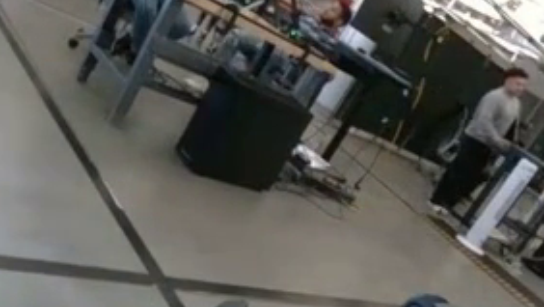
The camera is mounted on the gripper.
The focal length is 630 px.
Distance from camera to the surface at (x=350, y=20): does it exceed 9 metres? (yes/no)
no
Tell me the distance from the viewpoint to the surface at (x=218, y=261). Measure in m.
2.37 metres
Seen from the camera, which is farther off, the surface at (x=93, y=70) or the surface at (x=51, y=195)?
the surface at (x=93, y=70)
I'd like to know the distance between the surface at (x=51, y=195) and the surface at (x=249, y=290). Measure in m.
0.78 metres
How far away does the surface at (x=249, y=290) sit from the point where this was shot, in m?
2.27 metres
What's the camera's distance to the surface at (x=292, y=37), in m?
3.18 metres
